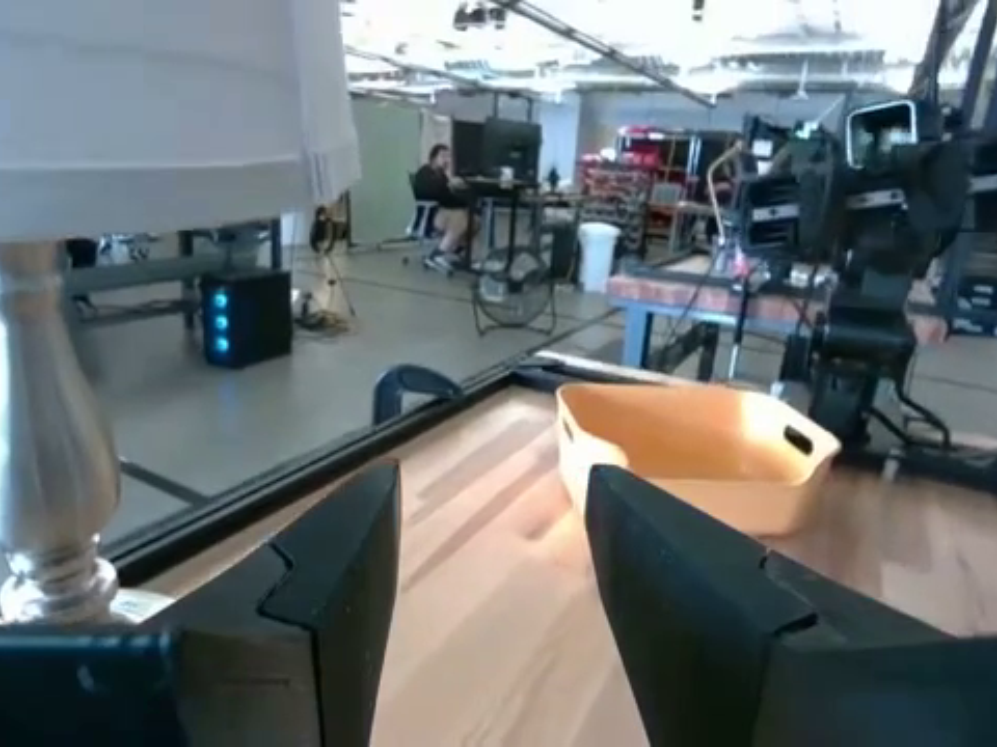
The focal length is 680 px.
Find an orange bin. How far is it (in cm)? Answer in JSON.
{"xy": [707, 438], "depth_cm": 62.4}
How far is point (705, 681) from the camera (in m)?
0.070
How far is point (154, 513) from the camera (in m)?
2.118
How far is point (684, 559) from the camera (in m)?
0.073
